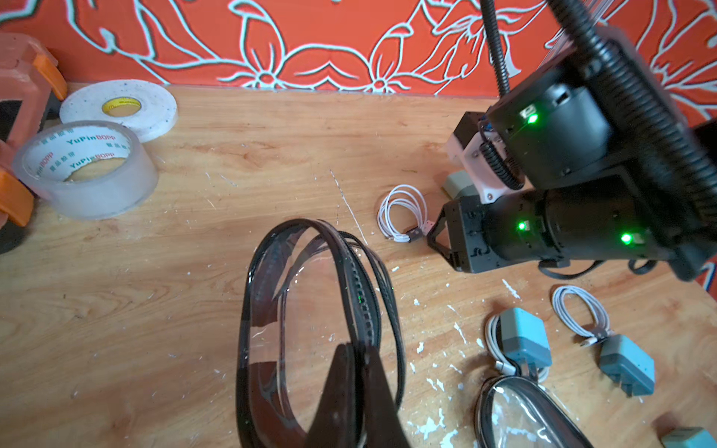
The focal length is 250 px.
How far back is the spot at pixel <129, 31> relative to the spot at pixel <158, 321>, as seen by the camera? Round it.
12 cm

Length of the straight line joining the spot at pixel <512, 299> and the spot at pixel <76, 192>? Round it.
48 cm

Give me the range from the camera to the spot at pixel <220, 397>. Round it.
20 cm

Distance between the spot at pixel <220, 397> and the spot at pixel <158, 321> please
Round it.
9 cm

How far is the spot at pixel <129, 31> from the spot at pixel <187, 286>? Round it.
35 cm

Camera distance of the spot at pixel <512, 299>? Round it.
32 cm

Ranking the spot at pixel <76, 192> and the spot at pixel <235, 192> by distance from the camera, which comes out farther?
the spot at pixel <235, 192>

